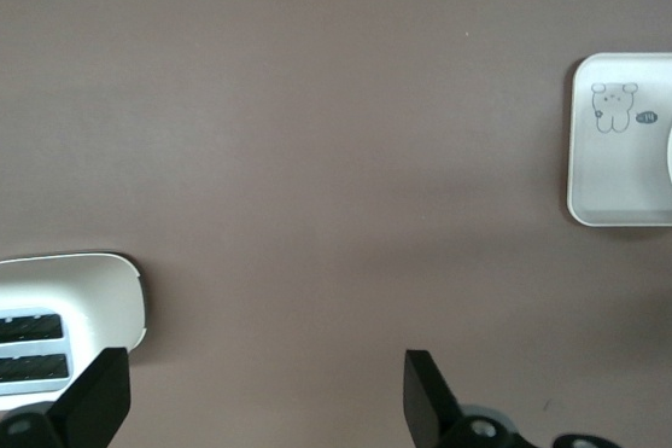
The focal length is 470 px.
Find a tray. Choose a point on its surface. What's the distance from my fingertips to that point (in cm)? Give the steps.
Where the fingertips would meet: at (266, 377), depth ~ 16.4 cm
Tray: at (623, 162), depth ~ 60.8 cm
Forward = object depth - fingertip depth = 60.8 - 16.4 = 44.4 cm
Right of the fingertips ~ 44.0 cm
Down from the fingertips ~ -11.3 cm
Total distance = sqrt(forward**2 + right**2 + down**2) = sqrt(44.4**2 + 44.0**2 + (-11.3)**2) = 63.5 cm
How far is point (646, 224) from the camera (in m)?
0.614
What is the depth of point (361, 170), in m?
0.612
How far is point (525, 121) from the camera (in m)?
0.607
